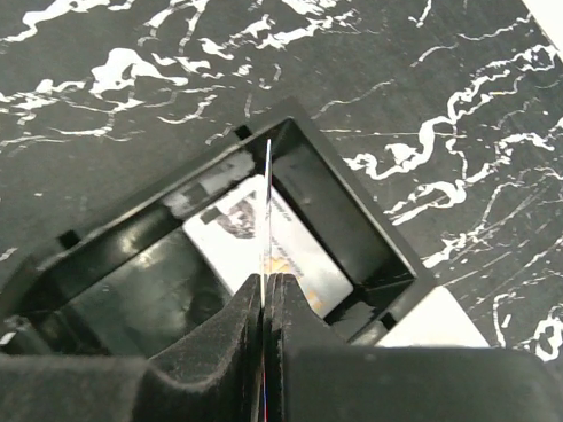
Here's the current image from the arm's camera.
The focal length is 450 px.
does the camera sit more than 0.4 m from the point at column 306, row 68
Nope
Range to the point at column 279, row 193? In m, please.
0.285 m
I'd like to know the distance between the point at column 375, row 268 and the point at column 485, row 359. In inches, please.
8.6 in
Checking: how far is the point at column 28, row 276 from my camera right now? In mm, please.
180 mm
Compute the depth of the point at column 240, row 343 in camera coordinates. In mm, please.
85 mm
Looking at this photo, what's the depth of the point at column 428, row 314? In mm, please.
213 mm
